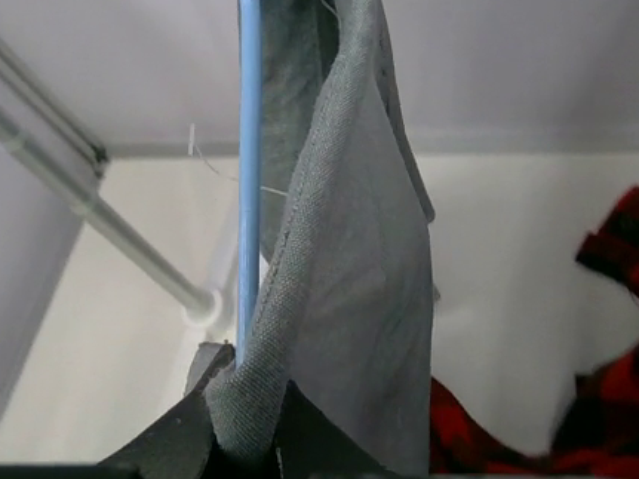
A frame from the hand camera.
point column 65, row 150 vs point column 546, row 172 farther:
point column 65, row 150
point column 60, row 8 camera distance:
661 mm
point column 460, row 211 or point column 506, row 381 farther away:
point column 460, row 211
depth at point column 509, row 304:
581 mm
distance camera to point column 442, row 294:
606 mm
